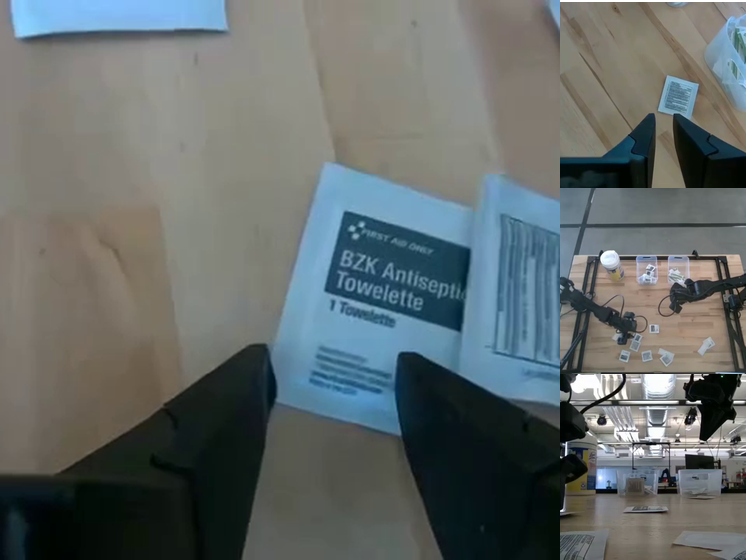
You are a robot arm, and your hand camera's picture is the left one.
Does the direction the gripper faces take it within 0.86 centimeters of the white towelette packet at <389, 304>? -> no
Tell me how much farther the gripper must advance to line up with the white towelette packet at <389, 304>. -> 0.4 inches or so.
